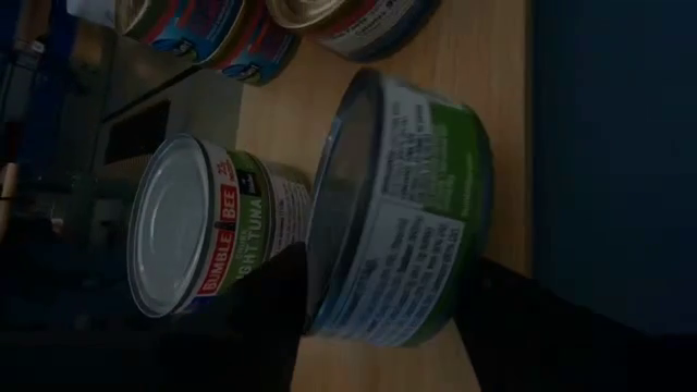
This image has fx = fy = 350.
Relative distance to fingertips: is the green-labelled tin at (414, 207) or the silver-lidded tuna tin at (186, 228) closer?
the green-labelled tin
